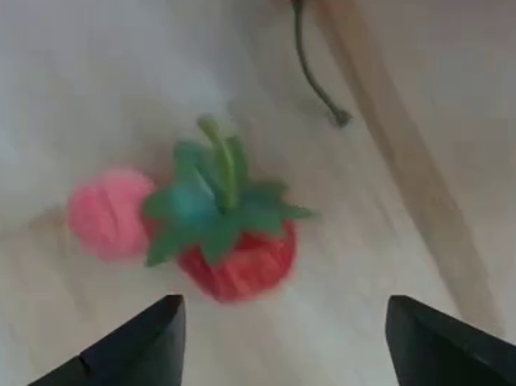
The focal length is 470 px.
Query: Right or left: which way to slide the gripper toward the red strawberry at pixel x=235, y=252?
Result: left
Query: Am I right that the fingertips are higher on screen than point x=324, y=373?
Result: yep
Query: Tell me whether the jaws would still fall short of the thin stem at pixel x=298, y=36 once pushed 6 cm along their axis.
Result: nope
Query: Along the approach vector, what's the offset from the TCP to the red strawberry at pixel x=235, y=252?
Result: 0.6 cm
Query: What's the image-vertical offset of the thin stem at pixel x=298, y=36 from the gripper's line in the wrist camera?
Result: up: 6.2 cm
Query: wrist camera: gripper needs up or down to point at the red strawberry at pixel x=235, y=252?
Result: up
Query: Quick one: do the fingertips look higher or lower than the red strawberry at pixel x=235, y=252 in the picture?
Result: lower
